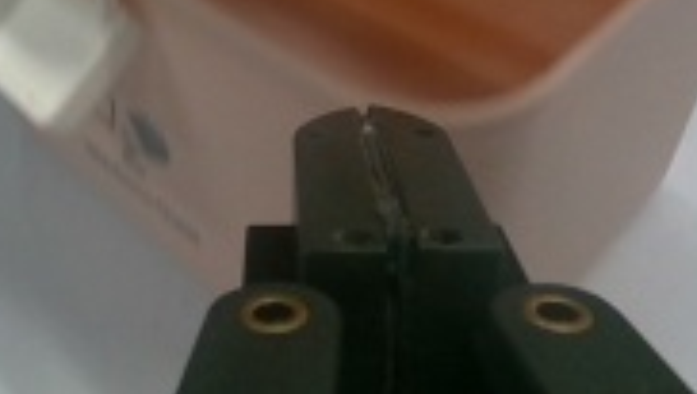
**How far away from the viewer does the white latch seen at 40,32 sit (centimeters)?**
18.8 cm or so.

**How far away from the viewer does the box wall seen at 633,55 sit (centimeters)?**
17.5 cm or so.

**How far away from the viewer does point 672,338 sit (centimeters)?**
25.8 cm or so.

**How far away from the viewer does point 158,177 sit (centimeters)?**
23.3 cm or so.

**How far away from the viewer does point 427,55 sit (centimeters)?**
34.2 cm or so.

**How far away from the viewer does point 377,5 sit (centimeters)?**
35.8 cm or so.

